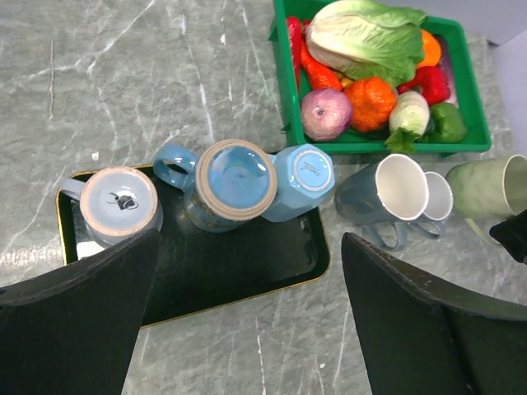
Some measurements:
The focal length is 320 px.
Query: From the viewpoint of someone looking back toward the camera, is the grey-white cup near [118, 199] on their right or left?
(A) left
(B) right
Result: (B)
Query: Going left to right through the image, is the grey-white cup near [118, 199] the first of the grey-white cup near [118, 199] and the blue cup near [387, 191] you would count?
(A) no
(B) yes
Result: (B)
Query: Is the blue cup near [387, 191] farther from the right or left edge of the photo?
(A) left
(B) right
Result: (A)
